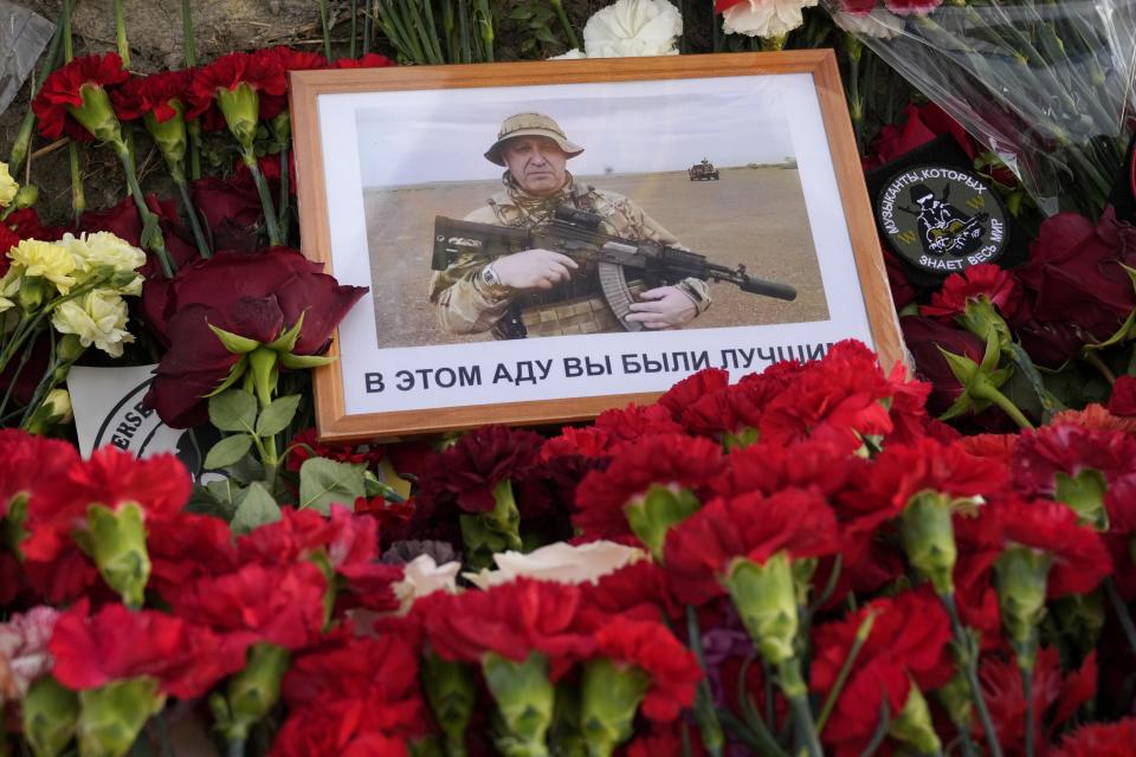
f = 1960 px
What's the biggest dimension of the framed photograph located at (580, 234) (cm)? Use a full sentence.
The maximum extent of the framed photograph located at (580, 234) is roughly 31.5cm.
